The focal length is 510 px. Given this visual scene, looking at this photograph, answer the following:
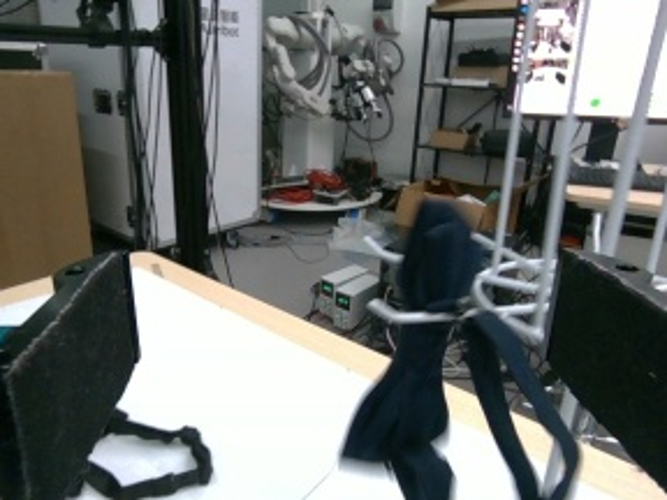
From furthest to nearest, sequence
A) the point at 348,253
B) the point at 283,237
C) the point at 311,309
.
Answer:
the point at 283,237 → the point at 348,253 → the point at 311,309

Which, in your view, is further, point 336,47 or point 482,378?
point 336,47

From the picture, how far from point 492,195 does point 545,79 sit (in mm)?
1137

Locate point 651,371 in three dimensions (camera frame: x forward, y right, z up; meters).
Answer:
(0.075, 0.045, -0.017)

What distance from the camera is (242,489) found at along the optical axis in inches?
14.26

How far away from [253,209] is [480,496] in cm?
245.7

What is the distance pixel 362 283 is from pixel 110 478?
1.634 meters

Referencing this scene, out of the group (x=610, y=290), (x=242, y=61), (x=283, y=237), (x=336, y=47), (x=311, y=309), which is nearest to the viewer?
(x=610, y=290)

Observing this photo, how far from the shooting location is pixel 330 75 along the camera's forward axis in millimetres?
3129

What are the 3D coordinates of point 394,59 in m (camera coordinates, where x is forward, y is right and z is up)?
(3.467, 0.407, 1.292)

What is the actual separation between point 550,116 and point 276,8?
239.9 centimetres

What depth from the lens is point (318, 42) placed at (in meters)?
3.039

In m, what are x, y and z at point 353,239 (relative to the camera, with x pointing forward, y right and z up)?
(2.837, 0.103, 0.058)

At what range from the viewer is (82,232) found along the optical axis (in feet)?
6.691

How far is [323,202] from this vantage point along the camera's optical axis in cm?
310.2

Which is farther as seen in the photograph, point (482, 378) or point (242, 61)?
point (242, 61)

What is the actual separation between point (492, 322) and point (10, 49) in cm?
228.6

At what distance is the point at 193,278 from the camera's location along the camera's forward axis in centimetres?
75.0

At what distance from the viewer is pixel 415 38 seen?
3.374 metres

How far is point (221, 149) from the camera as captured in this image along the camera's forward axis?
2.439 meters

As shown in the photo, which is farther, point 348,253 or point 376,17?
point 376,17

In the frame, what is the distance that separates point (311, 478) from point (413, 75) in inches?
132.69

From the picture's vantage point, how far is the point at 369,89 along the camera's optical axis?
3190mm
